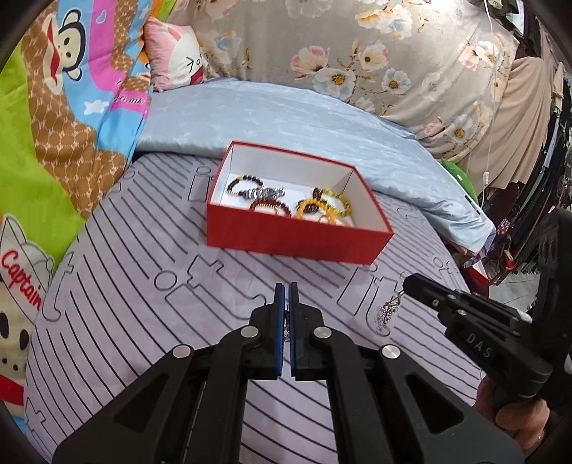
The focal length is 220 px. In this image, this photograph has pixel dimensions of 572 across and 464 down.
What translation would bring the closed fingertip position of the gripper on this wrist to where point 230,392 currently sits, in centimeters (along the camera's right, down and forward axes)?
(-1.5, 1.1, -8.2)

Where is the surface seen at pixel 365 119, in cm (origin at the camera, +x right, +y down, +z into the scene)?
(39.5, -56.2, 94.5)

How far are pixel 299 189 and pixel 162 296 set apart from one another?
0.293 meters

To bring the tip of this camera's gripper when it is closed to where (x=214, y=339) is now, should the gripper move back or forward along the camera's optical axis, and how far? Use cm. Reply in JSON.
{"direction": "forward", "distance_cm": 5.1}

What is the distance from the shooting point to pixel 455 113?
0.839 metres

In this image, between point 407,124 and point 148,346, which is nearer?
point 148,346

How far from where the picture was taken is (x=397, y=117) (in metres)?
1.031

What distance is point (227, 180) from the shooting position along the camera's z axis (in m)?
0.363

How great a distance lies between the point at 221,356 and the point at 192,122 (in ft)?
1.686

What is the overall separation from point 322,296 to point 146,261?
0.209 meters

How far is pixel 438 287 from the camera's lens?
0.142 meters

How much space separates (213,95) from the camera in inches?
25.54

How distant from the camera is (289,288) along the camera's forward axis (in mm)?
117

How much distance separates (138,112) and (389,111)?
122.8 cm

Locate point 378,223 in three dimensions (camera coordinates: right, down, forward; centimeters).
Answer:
(13.4, -1.2, 29.8)

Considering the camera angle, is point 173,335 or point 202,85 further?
point 202,85

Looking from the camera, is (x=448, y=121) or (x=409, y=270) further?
(x=448, y=121)

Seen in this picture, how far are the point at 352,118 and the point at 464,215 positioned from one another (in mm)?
659

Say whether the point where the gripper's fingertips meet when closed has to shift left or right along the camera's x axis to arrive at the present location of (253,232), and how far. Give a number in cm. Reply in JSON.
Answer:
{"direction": "left", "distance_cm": 3.6}

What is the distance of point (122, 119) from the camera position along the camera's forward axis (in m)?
0.330

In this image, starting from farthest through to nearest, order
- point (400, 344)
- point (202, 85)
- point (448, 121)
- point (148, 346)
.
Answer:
point (448, 121)
point (202, 85)
point (400, 344)
point (148, 346)

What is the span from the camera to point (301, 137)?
0.511m

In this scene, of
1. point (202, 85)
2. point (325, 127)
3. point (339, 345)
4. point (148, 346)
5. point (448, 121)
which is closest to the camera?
point (339, 345)

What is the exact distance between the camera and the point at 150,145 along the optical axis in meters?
0.353

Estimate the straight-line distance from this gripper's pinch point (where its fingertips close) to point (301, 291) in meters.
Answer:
0.120

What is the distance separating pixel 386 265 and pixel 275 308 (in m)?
0.267

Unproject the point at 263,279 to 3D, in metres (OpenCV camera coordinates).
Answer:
(-0.026, 0.054, 0.245)
